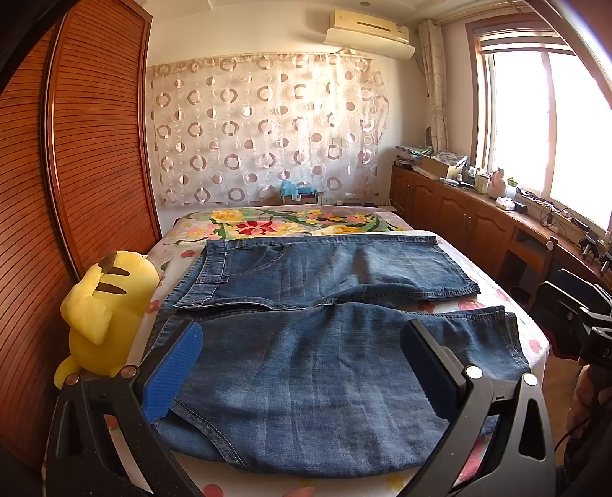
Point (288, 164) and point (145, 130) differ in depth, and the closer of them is point (145, 130).
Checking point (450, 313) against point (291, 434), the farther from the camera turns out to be point (450, 313).
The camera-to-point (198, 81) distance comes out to 1.49 m.
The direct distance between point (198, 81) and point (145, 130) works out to 0.99 m.
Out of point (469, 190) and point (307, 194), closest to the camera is point (469, 190).
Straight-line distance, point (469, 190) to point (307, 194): 1.35 m.
